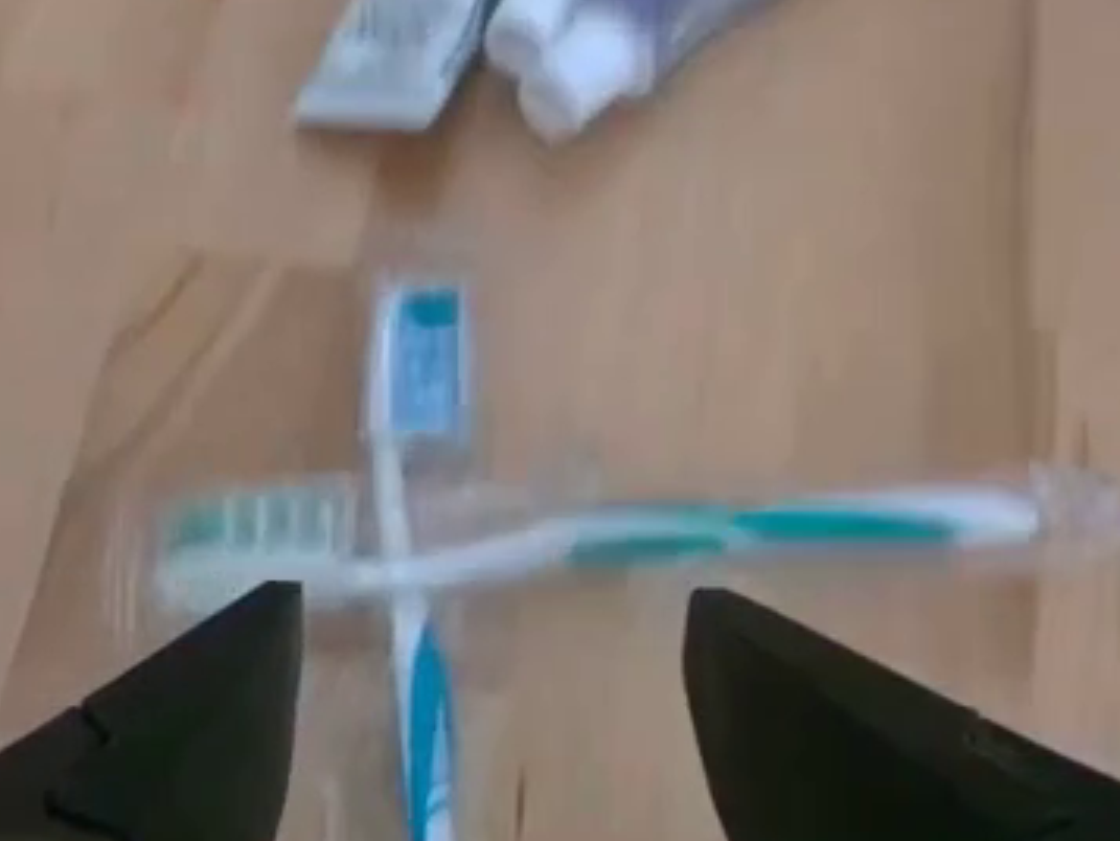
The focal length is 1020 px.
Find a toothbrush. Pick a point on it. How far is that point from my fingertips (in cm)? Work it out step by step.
Where the fingertips would meet: at (516, 622), depth ≈ 10.9 cm
Toothbrush: at (961, 516), depth ≈ 18.4 cm
Ahead = object depth - fingertip depth = 18.4 - 10.9 = 7.5 cm
Right of the fingertips ≈ 8.9 cm
Down from the fingertips ≈ -0.6 cm
Straight-line distance = sqrt(ahead^2 + right^2 + down^2) = sqrt(7.5^2 + 8.9^2 + (-0.6)^2) = 11.7 cm
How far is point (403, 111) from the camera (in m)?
0.209
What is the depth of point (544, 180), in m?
0.219
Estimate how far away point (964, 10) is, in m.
0.230
